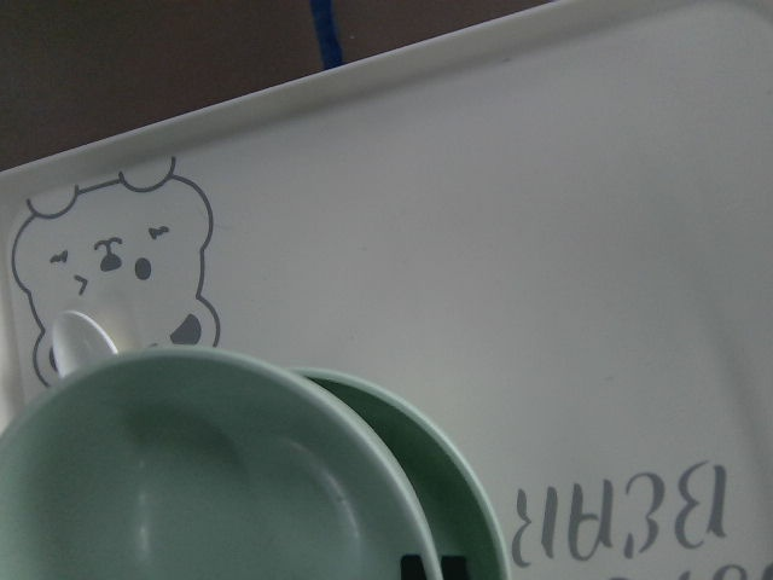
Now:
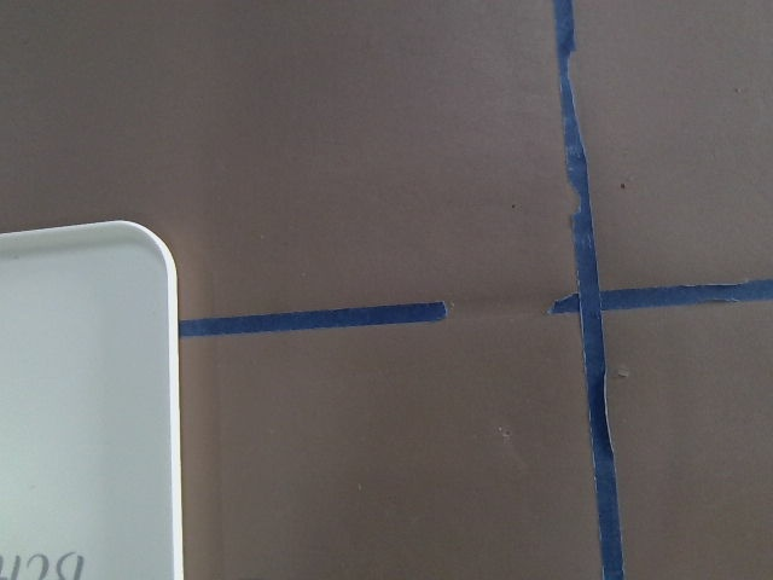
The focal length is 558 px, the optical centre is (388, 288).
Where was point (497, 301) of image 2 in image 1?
out of view
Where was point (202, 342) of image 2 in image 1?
out of view
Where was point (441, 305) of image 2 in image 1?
out of view
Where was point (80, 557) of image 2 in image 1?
[719, 468]
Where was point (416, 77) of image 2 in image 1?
out of view
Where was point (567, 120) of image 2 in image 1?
out of view
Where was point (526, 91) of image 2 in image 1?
out of view
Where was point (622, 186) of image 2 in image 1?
out of view
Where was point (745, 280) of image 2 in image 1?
out of view
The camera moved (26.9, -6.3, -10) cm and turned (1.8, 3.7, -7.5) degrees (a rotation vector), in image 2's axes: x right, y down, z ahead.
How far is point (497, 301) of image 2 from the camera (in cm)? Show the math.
Match in image 1: out of view, so can't triangulate
Estimated depth ~ 29.0 cm
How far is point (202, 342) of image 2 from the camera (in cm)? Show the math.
Match in image 1: out of view, so can't triangulate
Estimated depth ~ 31.3 cm
